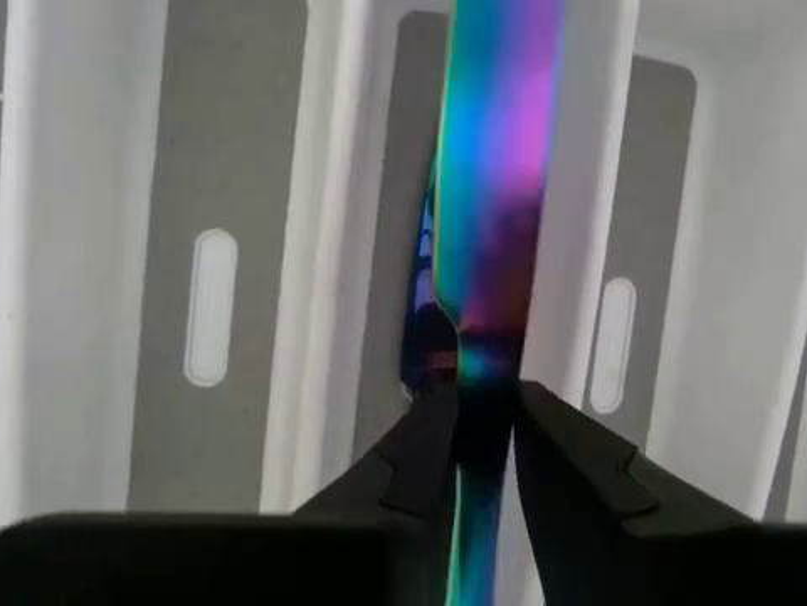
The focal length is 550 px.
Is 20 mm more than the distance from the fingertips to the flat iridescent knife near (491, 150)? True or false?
false
